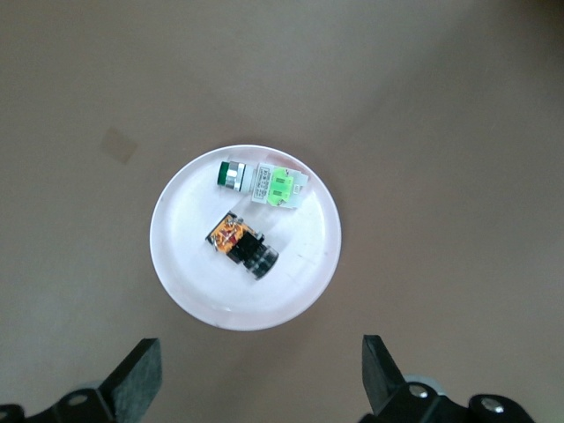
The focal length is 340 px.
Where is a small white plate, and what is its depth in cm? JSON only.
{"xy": [214, 288], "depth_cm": 35.1}
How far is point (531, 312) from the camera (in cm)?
40.2
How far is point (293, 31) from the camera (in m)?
0.324
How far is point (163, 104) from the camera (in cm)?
32.0
